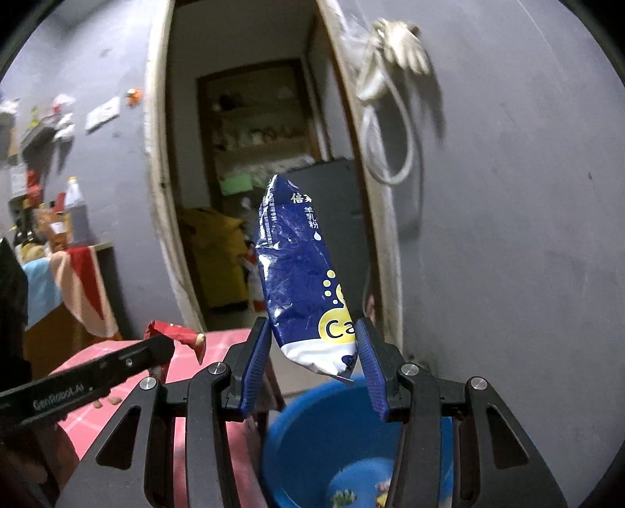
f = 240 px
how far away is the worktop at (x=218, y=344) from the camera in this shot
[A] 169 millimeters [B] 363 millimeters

[B] 363 millimeters

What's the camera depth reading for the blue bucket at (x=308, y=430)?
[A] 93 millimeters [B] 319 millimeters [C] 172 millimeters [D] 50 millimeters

[B] 319 millimeters

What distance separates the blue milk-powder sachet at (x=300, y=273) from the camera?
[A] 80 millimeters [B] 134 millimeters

[B] 134 millimeters

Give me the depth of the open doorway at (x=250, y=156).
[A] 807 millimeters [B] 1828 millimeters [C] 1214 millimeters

[B] 1828 millimeters

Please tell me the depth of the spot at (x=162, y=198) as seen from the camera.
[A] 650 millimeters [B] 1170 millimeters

[A] 650 millimeters

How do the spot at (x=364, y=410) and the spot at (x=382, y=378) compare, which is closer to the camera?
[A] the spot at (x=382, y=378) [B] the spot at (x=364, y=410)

[A] the spot at (x=382, y=378)

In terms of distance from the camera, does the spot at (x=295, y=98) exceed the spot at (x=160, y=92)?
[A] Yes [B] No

[A] Yes

